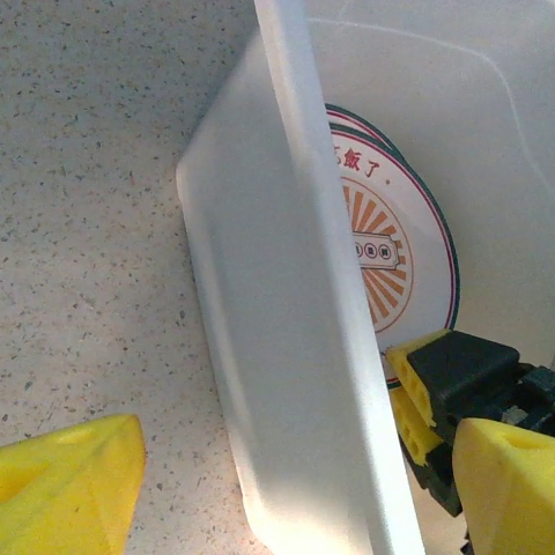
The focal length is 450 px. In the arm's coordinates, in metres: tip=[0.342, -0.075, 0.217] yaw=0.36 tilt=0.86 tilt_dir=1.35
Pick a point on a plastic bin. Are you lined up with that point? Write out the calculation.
Plastic bin: at (488, 89)
Where the gripper would land if it went straight down: (110, 397)
Error right in the picture ≈ 0.198 m
Error up in the picture ≈ 0.201 m
Picture right, in the arm's axes = (cos(yaw), sin(yaw)) = (cos(0.36), sin(0.36)) = (0.936, 0.352)
Picture up, in the arm's axes = (-sin(yaw), cos(yaw)) = (-0.352, 0.936)
Move = error right × picture right + error up × picture up = 0.198 × (0.936, 0.352) + 0.201 × (-0.352, 0.936) = (0.115, 0.258) m
New position = tip + move = (0.342, -0.075) + (0.115, 0.258) = (0.457, 0.183) m
Length of the move = √(0.115² + 0.258²) = 0.282 m
Lined up (within 0.02 m)? 0.282 ≥ 0.02, so no
